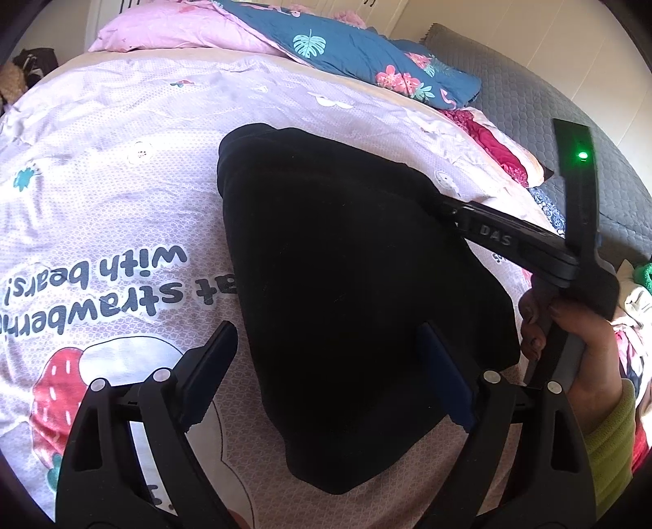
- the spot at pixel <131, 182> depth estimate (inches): 6.8
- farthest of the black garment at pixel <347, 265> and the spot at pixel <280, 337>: black garment at pixel <347, 265>
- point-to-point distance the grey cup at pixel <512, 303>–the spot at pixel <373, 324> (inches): Not visible.
